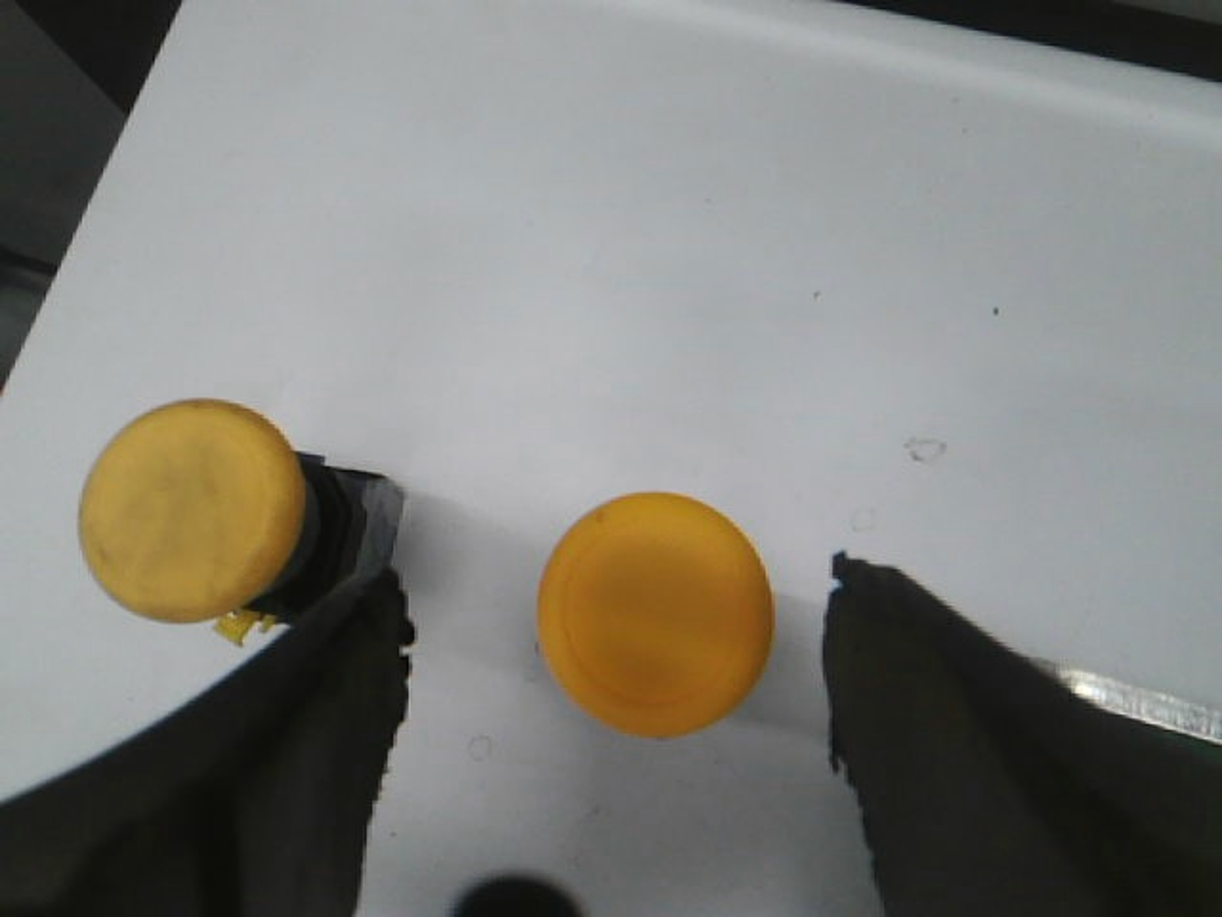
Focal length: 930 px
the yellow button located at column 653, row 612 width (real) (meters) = 0.038
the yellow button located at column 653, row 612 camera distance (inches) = 5.9
